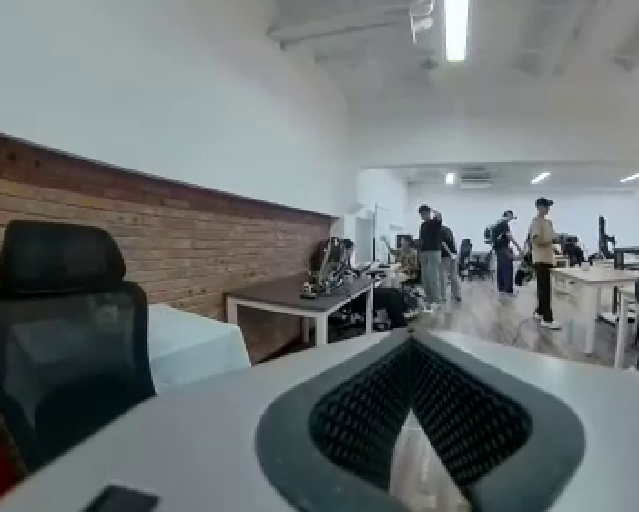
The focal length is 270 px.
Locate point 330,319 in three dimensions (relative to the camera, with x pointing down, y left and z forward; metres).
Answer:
(0.790, -0.120, 3.498)

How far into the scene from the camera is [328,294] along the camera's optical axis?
77.70 inches

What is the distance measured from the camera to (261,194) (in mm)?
2020

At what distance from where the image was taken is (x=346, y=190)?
3.334m

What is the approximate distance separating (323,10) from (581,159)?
3.205m

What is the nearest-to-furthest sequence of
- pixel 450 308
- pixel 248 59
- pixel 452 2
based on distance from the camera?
pixel 452 2 < pixel 248 59 < pixel 450 308

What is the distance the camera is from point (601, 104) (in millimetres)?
1798

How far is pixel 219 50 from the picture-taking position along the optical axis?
1.414m

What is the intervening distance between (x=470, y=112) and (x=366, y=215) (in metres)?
2.066

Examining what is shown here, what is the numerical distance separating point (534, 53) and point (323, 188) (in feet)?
9.562

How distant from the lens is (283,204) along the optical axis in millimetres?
2277

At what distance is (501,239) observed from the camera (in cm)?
419.0

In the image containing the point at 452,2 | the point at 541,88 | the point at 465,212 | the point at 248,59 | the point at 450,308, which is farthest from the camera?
the point at 465,212

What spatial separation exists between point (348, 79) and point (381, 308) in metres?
2.621

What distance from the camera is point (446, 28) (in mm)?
1418

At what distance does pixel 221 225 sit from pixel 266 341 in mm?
1074

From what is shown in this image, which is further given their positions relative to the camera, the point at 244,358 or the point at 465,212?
the point at 465,212

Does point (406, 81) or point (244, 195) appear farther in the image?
point (406, 81)

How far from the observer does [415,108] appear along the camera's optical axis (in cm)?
285.4

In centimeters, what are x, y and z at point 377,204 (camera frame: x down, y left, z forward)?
(-79.5, -89.9, 422.7)

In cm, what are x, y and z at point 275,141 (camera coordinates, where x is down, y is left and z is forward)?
(-87.2, 37.1, 207.1)

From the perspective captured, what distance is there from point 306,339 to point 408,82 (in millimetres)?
3204
